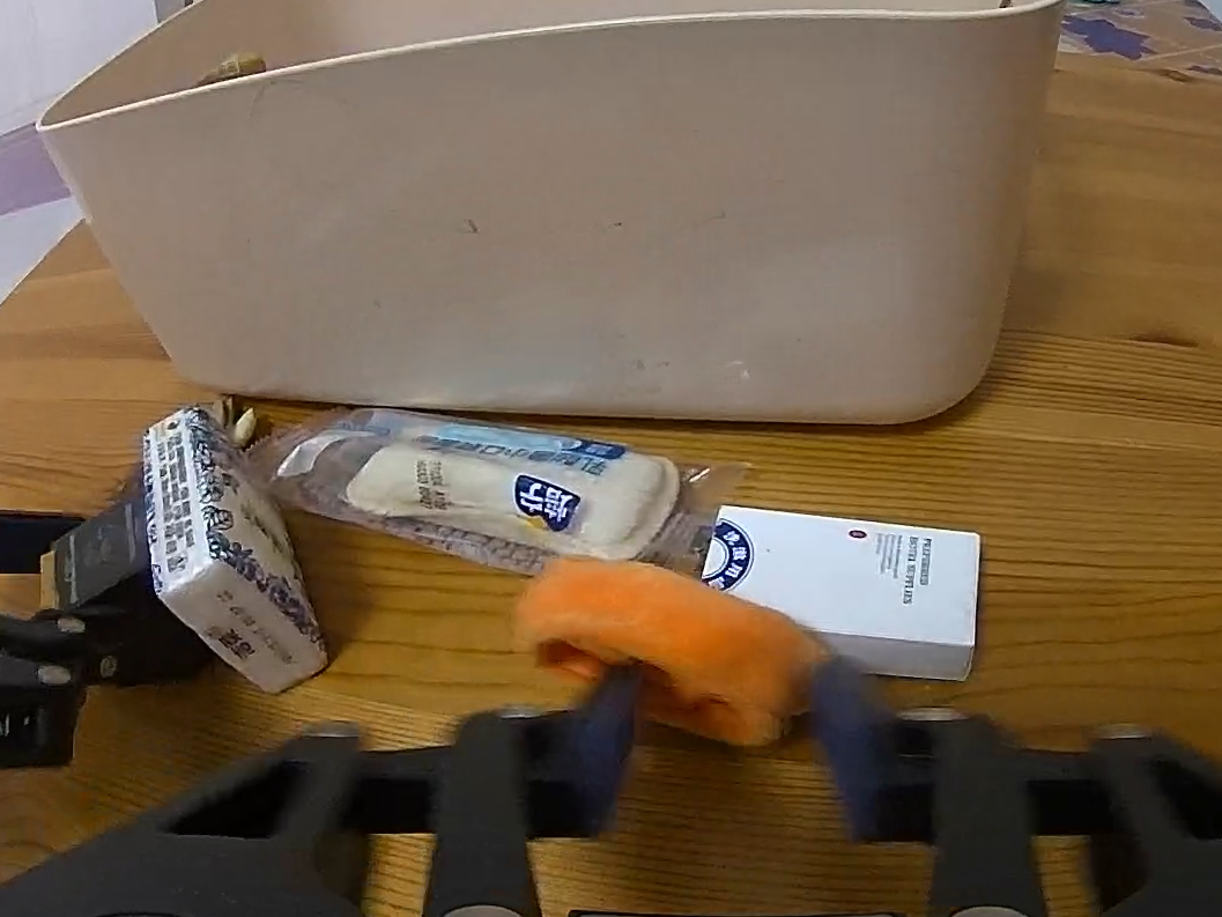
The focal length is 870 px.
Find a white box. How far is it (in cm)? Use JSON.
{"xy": [852, 592], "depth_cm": 18.2}
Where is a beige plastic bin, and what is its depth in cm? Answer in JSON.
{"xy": [575, 176], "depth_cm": 16.7}
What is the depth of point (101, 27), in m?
0.552
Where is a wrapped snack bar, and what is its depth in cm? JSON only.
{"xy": [505, 488], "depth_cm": 19.9}
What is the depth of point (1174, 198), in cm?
31.6
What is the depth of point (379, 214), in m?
0.179
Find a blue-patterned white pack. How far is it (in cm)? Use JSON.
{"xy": [228, 546], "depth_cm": 16.2}
